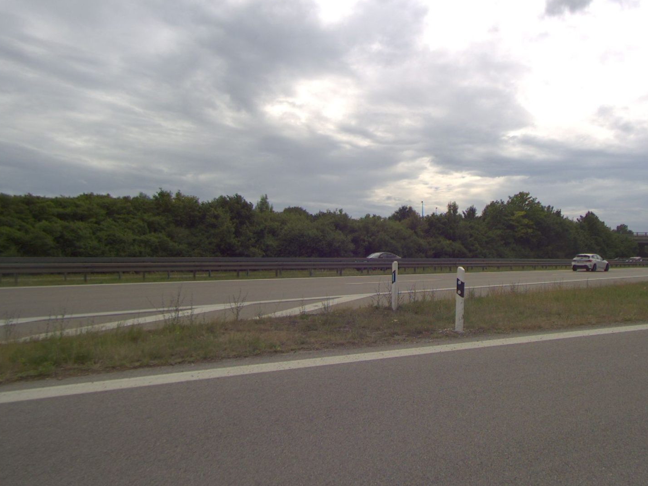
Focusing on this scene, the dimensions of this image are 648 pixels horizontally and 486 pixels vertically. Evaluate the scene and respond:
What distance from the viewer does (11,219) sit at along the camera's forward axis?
106 feet

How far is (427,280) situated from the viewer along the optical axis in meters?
18.1

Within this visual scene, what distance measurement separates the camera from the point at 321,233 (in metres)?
47.1

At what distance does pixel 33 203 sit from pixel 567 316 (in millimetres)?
38296

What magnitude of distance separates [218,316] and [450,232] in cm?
6055

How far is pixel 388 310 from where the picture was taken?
9.14 m

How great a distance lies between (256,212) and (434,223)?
2874 cm

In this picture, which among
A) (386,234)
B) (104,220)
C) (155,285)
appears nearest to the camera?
(155,285)

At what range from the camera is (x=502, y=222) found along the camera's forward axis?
71.9 metres

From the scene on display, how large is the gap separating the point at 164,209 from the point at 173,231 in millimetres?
2902

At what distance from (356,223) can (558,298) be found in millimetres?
43400

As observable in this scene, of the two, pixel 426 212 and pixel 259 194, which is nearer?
pixel 259 194

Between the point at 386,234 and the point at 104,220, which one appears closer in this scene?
the point at 104,220

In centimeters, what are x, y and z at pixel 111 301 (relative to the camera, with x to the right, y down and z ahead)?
(-473, 126, 1047)

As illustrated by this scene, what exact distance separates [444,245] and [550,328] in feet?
173

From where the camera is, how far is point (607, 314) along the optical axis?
8795mm

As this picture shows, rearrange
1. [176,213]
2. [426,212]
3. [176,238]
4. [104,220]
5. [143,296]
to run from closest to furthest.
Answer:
[143,296], [104,220], [176,238], [176,213], [426,212]

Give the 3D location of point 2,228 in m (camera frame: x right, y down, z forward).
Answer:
(-20.75, -0.90, 31.03)

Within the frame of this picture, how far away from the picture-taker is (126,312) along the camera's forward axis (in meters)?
9.09

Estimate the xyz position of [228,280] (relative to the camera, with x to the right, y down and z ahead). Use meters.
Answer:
(-3.56, 1.35, 17.19)

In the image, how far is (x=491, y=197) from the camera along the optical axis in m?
74.7

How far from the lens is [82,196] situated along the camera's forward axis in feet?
128
